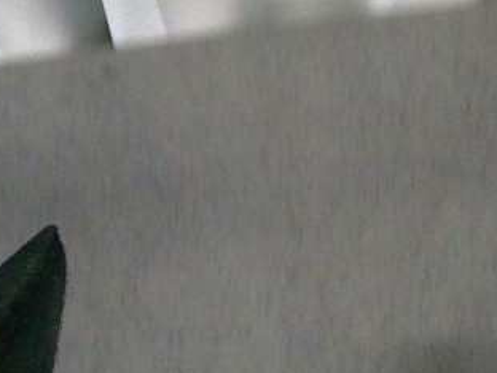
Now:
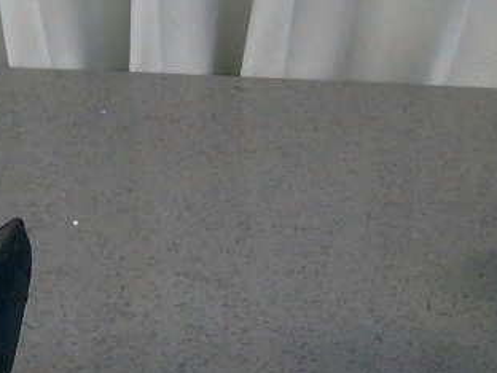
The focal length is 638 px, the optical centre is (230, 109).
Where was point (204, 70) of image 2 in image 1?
[63, 49]
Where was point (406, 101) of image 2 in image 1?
[338, 53]
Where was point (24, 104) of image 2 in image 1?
out of view
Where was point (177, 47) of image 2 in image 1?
[10, 32]
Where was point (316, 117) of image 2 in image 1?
[211, 111]
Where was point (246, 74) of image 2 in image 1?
[117, 43]
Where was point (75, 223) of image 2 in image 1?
out of view
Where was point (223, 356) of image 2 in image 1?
out of view
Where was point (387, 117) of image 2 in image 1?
[310, 93]
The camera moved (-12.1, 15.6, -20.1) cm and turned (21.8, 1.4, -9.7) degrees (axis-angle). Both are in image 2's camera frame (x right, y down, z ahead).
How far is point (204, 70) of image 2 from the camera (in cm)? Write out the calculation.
Match in image 1: (63, 49)
Lens distortion: small
Without the rotation = (63, 49) rotated by (-21.8, -1.4, 9.7) degrees = (33, 266)
Parallax in y = 266 - 70 = 196 px
Pixels from centre = 266 - 109 = 157 px
Depth = (focal length × move down - pixels from centre × move ahead) / parallax = (638 × 15.6 - 157 × (-20.1)) / 196 = (9952.8 - (-3155.7)) / 196 = 13108.5 / 196 = 66.9 cm
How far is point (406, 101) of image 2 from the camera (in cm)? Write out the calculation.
Match in image 1: (338, 53)
Lens distortion: small
Without the rotation = (338, 53) rotated by (-21.8, -1.4, 9.7) degrees = (313, 319)
Parallax in y = 319 - 101 = 218 px
Pixels from centre = 319 - 109 = 210 px
Depth = (focal length × move down - pixels from centre × move ahead) / parallax = (638 × 15.6 - 210 × (-20.1)) / 218 = (9952.8 - (-4221)) / 218 = 14173.8 / 218 = 65.0 cm
